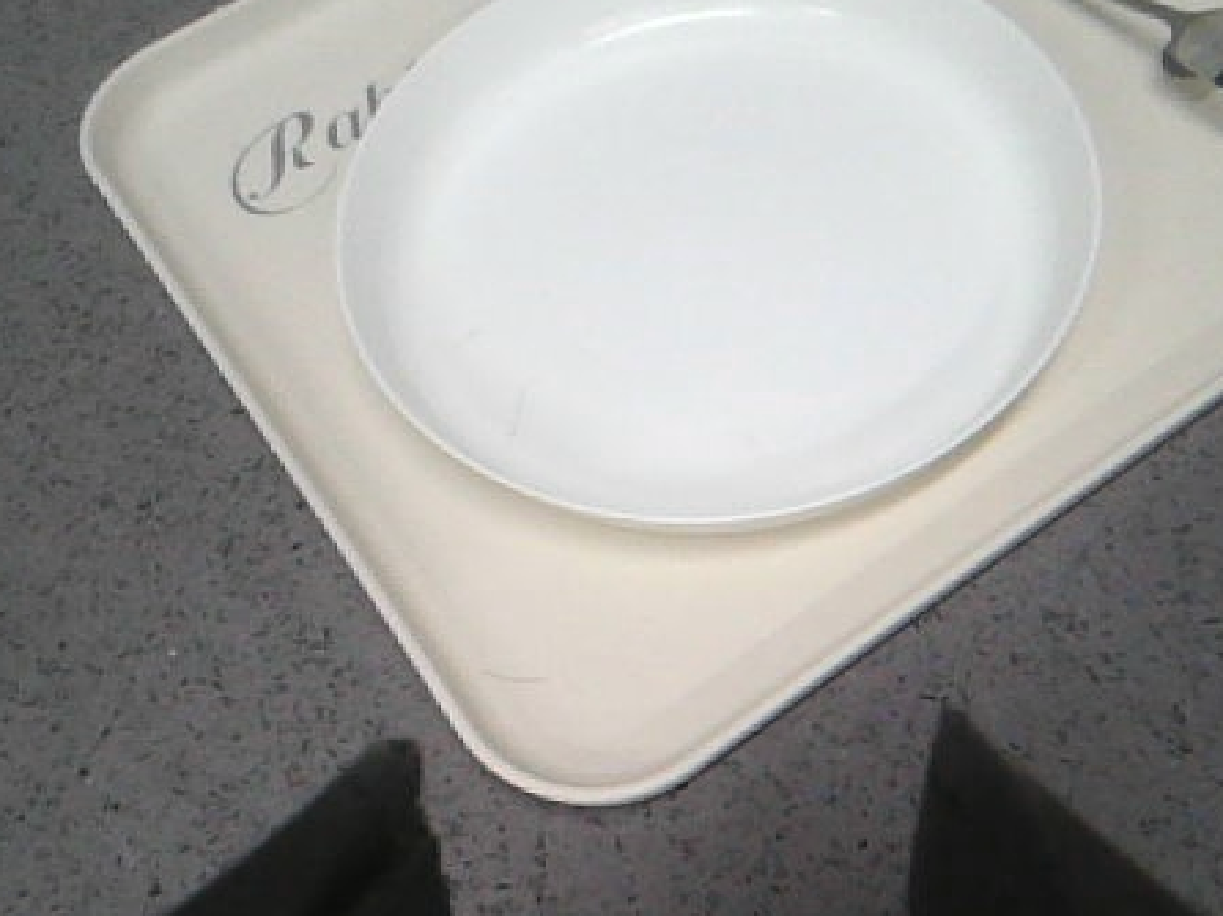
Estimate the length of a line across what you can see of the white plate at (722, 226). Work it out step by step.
True size ≈ 18.1 cm
Edges: (341, 230), (1098, 230)
Size in pixels = 1098 - 341 = 757 px
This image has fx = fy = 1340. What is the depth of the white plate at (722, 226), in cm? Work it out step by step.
Depth = focal length × true size / size in pixels = 1340 × 18.1 / 757 = 32.0 cm
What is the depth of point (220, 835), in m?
0.279
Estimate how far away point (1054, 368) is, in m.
0.313
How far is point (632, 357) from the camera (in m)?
0.324
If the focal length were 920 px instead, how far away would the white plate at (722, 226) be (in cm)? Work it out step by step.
Depth = focal length × true size / size in pixels = 920 × 18.1 / 757 = 22.0 cm
